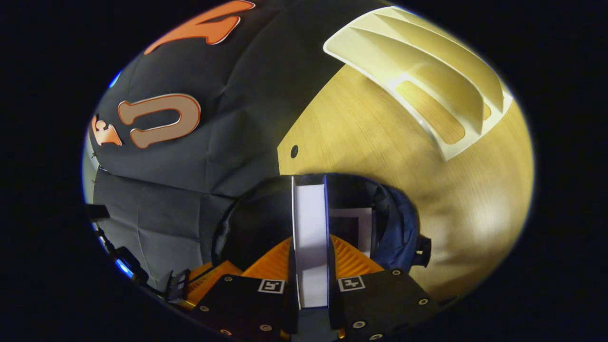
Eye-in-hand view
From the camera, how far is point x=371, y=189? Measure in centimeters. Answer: Its depth is about 24.3 centimeters.
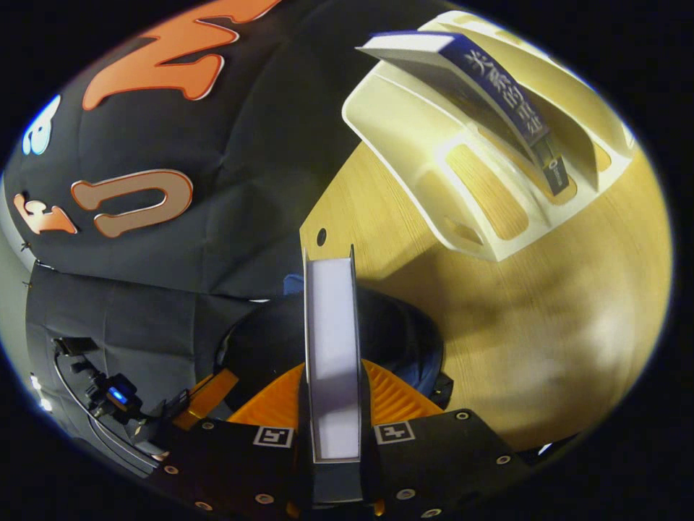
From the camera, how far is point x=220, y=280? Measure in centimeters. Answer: Its depth is about 82.8 centimeters.
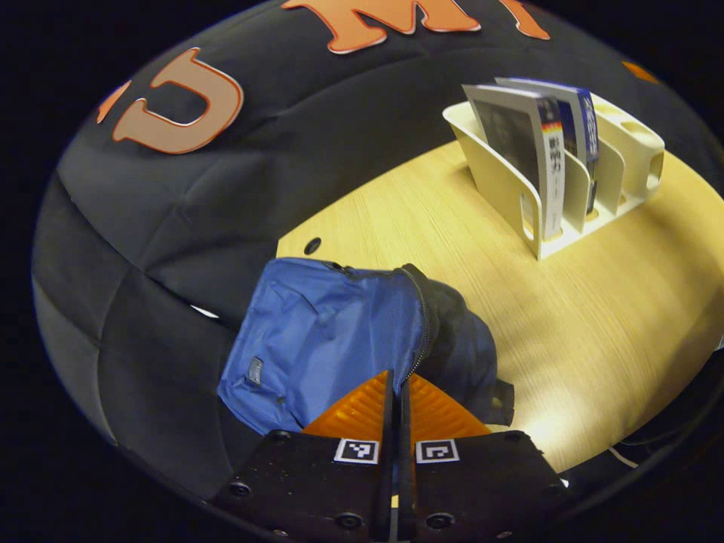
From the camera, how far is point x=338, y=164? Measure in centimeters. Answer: Its depth is about 57.9 centimeters.
